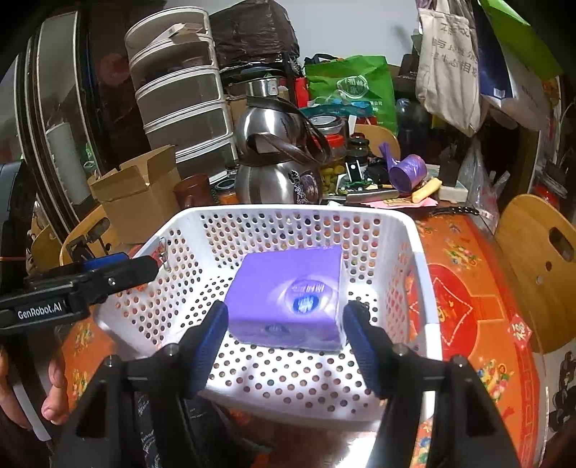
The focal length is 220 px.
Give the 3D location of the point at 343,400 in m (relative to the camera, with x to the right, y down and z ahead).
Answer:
(0.059, 0.153, 0.177)

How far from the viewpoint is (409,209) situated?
0.419 m

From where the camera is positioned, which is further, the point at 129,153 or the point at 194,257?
the point at 129,153

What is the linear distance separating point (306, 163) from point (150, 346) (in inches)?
12.82

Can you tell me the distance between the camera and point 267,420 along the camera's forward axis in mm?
176

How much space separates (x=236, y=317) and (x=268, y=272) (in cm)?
5.8

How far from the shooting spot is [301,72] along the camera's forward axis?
32.58 inches

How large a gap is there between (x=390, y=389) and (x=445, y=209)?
497mm

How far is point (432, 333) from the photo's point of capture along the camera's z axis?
0.108 m

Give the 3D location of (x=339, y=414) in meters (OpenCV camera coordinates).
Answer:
(0.053, 0.163, 0.166)

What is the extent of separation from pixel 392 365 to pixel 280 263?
177 mm

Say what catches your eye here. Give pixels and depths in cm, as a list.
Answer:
- white perforated basket (414,230): 18.7 cm
- purple tissue pack (288,299): 19.2 cm

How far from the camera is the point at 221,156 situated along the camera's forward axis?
522 millimetres

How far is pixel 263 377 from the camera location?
0.687 ft

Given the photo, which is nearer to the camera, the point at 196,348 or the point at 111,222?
the point at 196,348

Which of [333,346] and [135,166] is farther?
[135,166]

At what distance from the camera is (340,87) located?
723mm

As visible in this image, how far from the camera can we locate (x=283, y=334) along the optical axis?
0.199 metres
